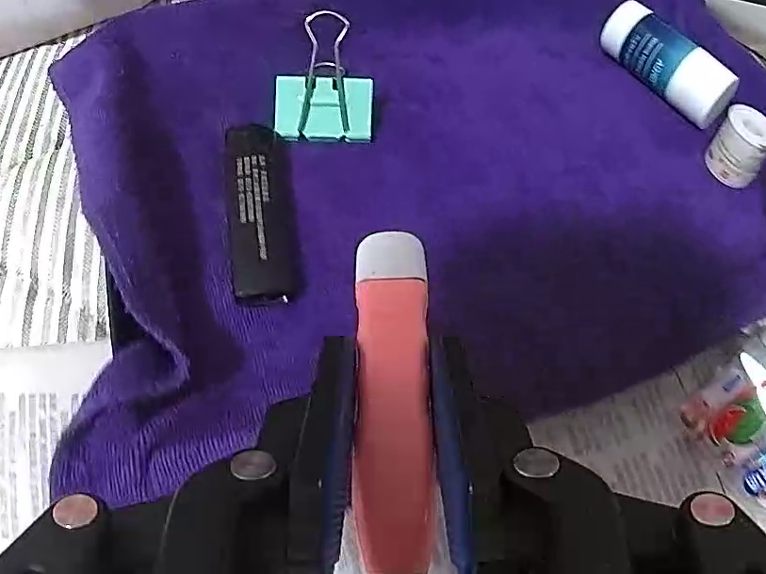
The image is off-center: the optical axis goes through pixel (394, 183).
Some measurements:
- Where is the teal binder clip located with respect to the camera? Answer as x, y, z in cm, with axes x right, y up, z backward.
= [-2.6, 4.0, -24.0]
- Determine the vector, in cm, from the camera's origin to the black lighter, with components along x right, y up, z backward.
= [-4.5, -0.8, -20.1]
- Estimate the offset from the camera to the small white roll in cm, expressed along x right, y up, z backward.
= [16.7, 2.9, -23.7]
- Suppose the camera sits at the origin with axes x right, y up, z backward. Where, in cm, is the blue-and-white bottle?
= [14.4, 6.8, -26.9]
